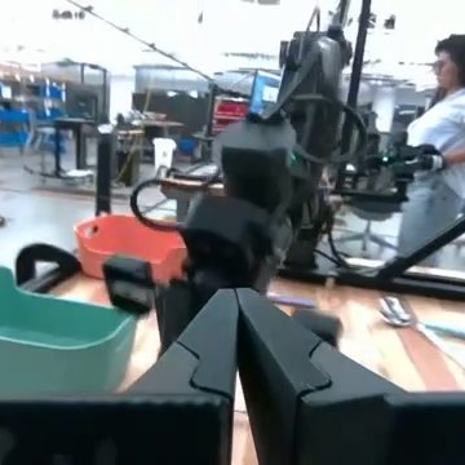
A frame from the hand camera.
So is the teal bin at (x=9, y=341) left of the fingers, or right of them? left
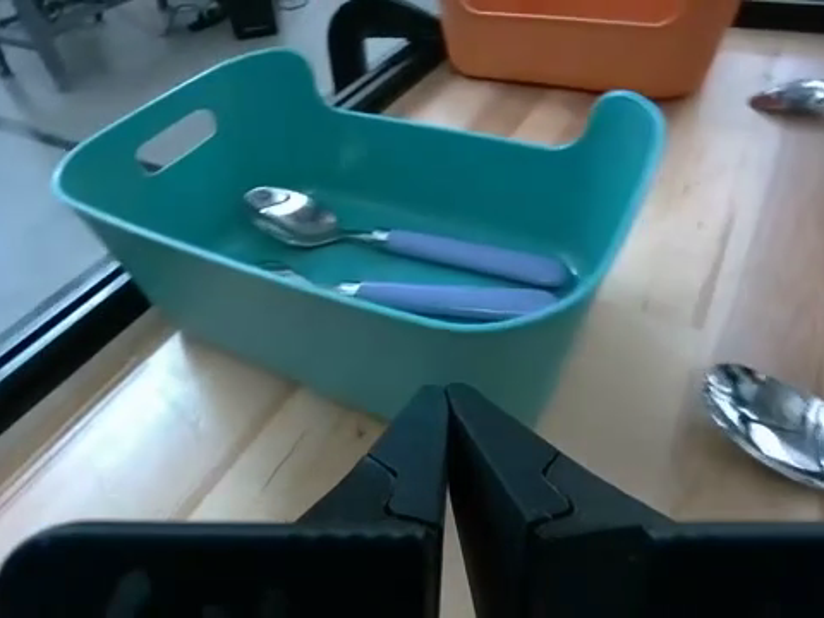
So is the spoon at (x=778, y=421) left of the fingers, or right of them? right
